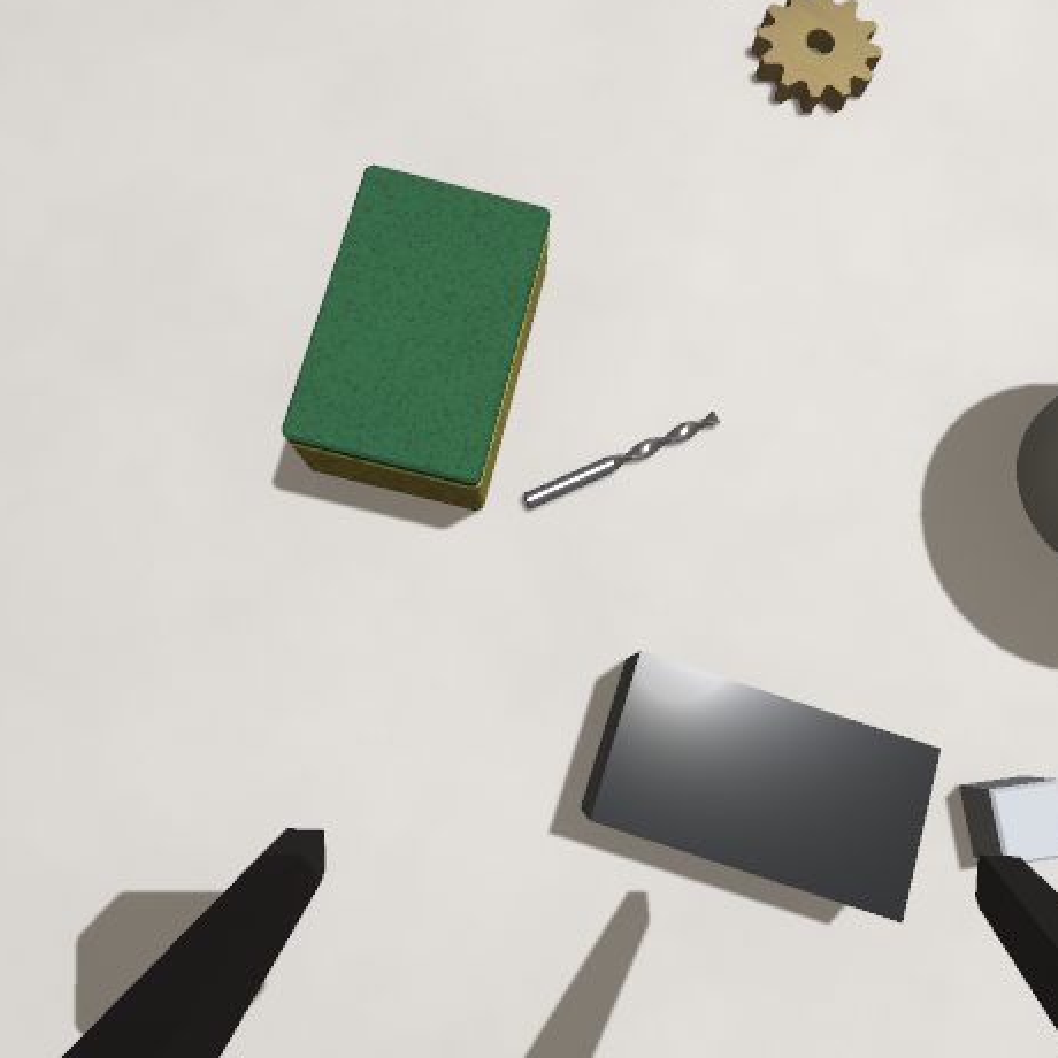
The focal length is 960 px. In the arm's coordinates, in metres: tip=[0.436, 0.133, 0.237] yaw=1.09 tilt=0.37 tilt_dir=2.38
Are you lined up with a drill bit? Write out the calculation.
Drill bit: at (612, 463)
Spot straight below the gripper: (582, 794)
Offset right in the image ≈ 0.005 m
Offset up in the image ≈ 0.100 m
Image right, in the arm's axes = (cos(yaw), sin(yaw)) = (cos(1.09), sin(1.09)) = (0.462, 0.887)
Image up, in the arm's axes = (-sin(yaw), cos(yaw)) = (-0.887, 0.462)
Move = offset right · image right + offset up · image up = 0.005 · (0.462, 0.887) + 0.100 · (-0.887, 0.462) = (-0.086, 0.051) m
Target = tip + move = (0.436, 0.133) + (-0.086, 0.051) = (0.350, 0.184) m
Distance to move = √((-0.086)² + 0.051²) = 0.100 m
Lined up (within 0.02 m)? 0.100 ≥ 0.02, so no
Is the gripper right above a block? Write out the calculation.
Block: at (762, 785)
Spot straight below the gripper: (582, 794)
Offset right in the image ≈ 0.044 m
Offset up in the image ≈ 0.006 m
Image right, in the arm's axes = (cos(yaw), sin(yaw)) = (cos(1.09), sin(1.09)) = (0.462, 0.887)
Image up, in the arm's axes = (-sin(yaw), cos(yaw)) = (-0.887, 0.462)
Move = offset right · image right + offset up · image up = 0.044 · (0.462, 0.887) + 0.006 · (-0.887, 0.462) = (0.015, 0.042) m
Target = tip + move = (0.436, 0.133) + (0.015, 0.042) = (0.451, 0.175) m
Distance to move = √(0.015² + 0.042²) = 0.045 m
Lined up (within 0.02 m)? 0.045 ≥ 0.02, so no
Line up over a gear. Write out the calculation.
Gear: at (822, 33)
Spot straight below the gripper: (582, 794)
Offset right in the image ≈ 0.075 m
Offset up in the image ≈ 0.259 m
Image right, in the arm's axes = (cos(yaw), sin(yaw)) = (cos(1.09), sin(1.09)) = (0.462, 0.887)
Image up, in the arm's axes = (-sin(yaw), cos(yaw)) = (-0.887, 0.462)
Move = offset right · image right + offset up · image up = 0.075 · (0.462, 0.887) + 0.259 · (-0.887, 0.462) = (-0.195, 0.186) m
Target = tip + move = (0.436, 0.133) + (-0.195, 0.186) = (0.241, 0.319) m
Distance to move = √((-0.195)² + 0.186²) = 0.269 m
Lined up already (within 0.02 m)? 0.269 ≥ 0.02, so no
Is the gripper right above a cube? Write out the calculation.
Cube: at (1017, 817)
Spot straight below the gripper: (582, 794)
Offset right in the image ≈ 0.121 m
Offset up in the image ≈ 0.000 m
Image right, in the arm's axes = (cos(yaw), sin(yaw)) = (cos(1.09), sin(1.09)) = (0.462, 0.887)
Image up, in the arm's axes = (-sin(yaw), cos(yaw)) = (-0.887, 0.462)
Move = offset right · image right + offset up · image up = 0.121 · (0.462, 0.887) + 0.000 · (-0.887, 0.462) = (0.056, 0.107) m
Target = tip + move = (0.436, 0.133) + (0.056, 0.107) = (0.492, 0.240) m
Distance to move = √(0.056² + 0.107²) = 0.121 m
Lined up (within 0.02 m)? 0.121 ≥ 0.02, so no
